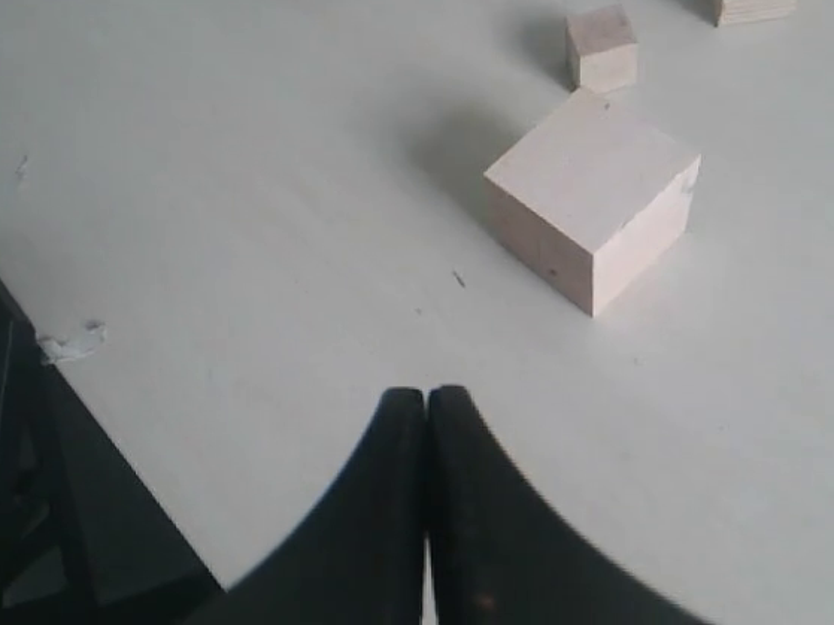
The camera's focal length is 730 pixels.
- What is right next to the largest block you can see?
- A smaller wooden block is right next to the largest one, just behind it.
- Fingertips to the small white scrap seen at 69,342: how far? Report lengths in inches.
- Roughly 17.4 in.
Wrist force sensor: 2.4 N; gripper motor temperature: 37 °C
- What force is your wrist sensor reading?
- 2.4 N
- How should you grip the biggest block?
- Close squarely on two opposite sides.
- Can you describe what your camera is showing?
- Pale wooden blocks sit on a light-coloured tabletop, with dark gripper fingers at the bottom and the table's edge at the lower left.
